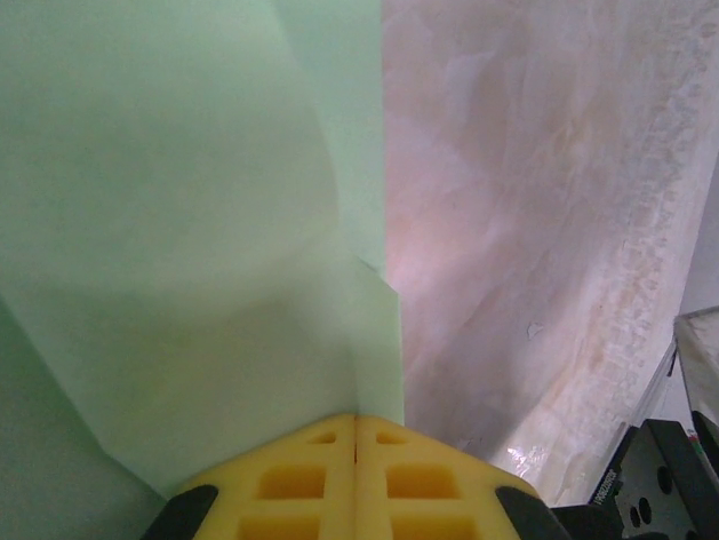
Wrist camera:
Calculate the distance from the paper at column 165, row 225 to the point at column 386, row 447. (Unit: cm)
5.0 centimeters
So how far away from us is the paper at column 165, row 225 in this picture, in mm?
57 millimeters
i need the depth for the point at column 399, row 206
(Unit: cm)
9.1 centimeters
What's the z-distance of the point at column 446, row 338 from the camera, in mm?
119 millimeters
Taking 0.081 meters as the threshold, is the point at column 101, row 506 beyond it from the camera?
nope
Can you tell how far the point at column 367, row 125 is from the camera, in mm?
79 millimeters
